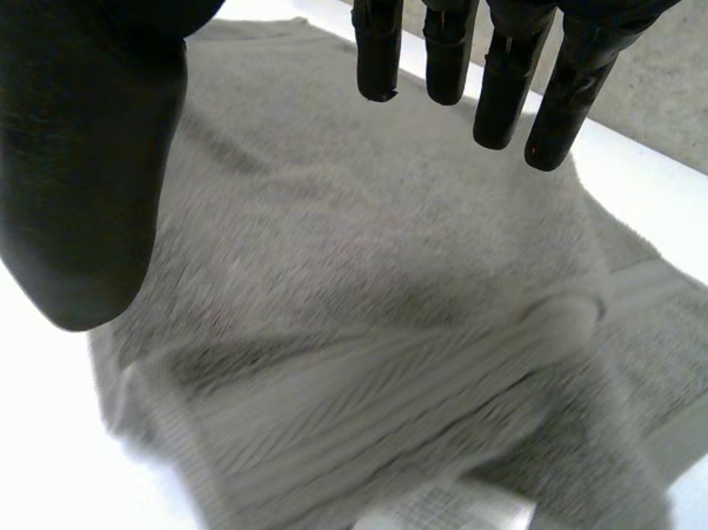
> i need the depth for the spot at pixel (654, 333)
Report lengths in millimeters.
350 mm.
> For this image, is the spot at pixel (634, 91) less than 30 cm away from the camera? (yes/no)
No.
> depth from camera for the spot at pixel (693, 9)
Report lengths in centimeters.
51.5 cm.
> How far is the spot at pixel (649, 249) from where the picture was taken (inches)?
16.6 in.
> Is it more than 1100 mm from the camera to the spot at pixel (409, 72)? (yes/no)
No.
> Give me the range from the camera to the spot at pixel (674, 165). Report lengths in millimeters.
559 mm.
